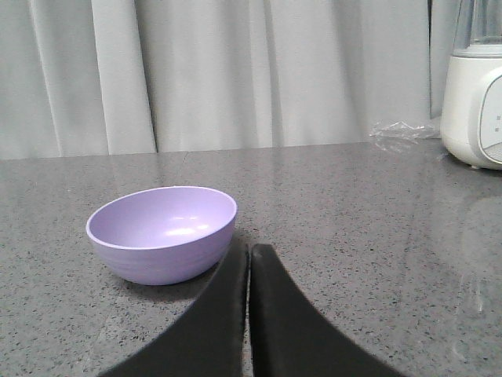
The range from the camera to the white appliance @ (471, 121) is 55.6 centimeters.
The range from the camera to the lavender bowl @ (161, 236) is 40.2 centimeters.
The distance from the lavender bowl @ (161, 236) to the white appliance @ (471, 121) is 45.4 centimeters.
